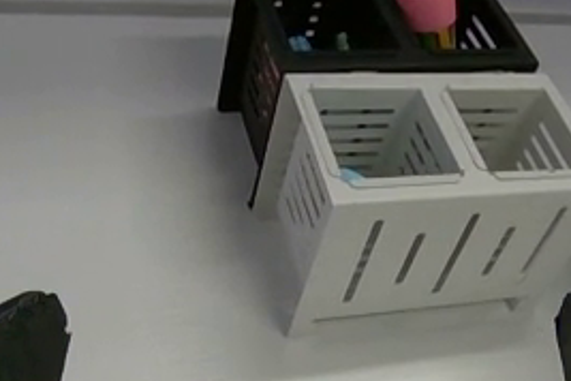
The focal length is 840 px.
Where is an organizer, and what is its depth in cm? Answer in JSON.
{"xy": [422, 204], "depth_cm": 46.4}
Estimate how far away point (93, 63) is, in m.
0.657
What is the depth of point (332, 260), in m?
0.480
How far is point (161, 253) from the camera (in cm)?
55.2
